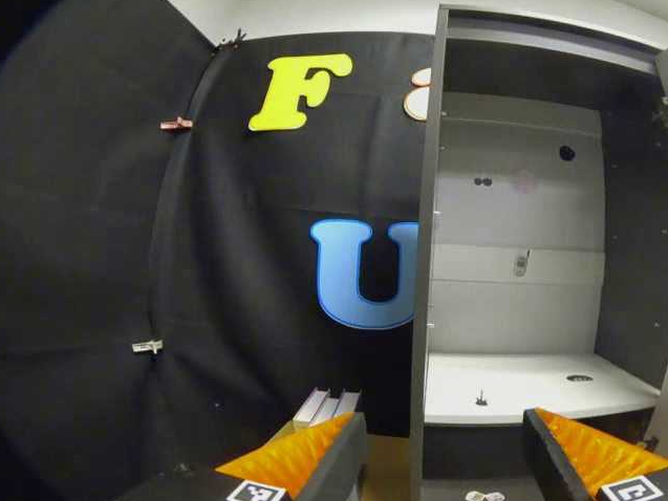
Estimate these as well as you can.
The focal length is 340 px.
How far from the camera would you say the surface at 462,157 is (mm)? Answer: Close to 615 millimeters.
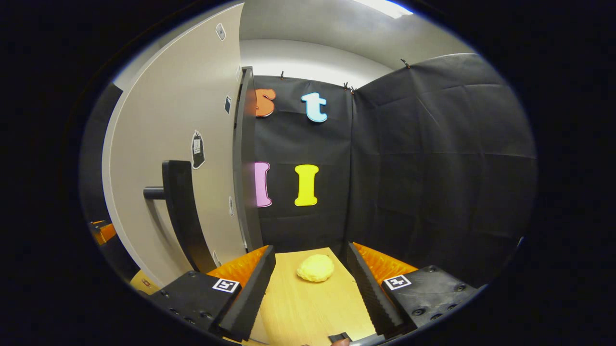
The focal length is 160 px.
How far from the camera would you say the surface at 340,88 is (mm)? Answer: Close to 1064 millimeters.
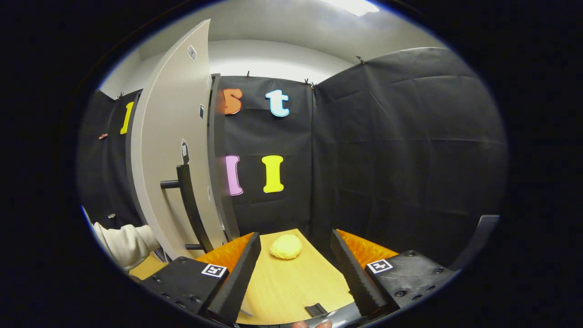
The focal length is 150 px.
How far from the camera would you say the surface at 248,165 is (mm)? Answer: Close to 990 millimeters.
